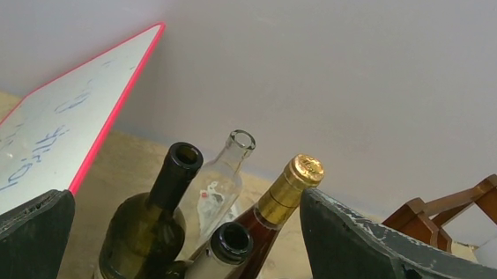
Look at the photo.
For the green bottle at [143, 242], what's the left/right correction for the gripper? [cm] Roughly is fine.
left 5cm

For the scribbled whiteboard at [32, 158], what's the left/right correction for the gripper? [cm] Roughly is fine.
left 16cm

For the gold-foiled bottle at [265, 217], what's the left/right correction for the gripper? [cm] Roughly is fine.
right 6cm

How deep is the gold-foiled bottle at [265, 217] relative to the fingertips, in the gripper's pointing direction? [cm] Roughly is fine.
8cm

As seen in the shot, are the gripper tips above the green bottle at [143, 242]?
yes

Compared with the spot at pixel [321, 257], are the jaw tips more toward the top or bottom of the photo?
top

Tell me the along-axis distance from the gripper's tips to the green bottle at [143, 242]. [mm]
78mm

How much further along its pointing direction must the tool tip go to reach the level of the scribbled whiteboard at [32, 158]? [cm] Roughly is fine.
15cm

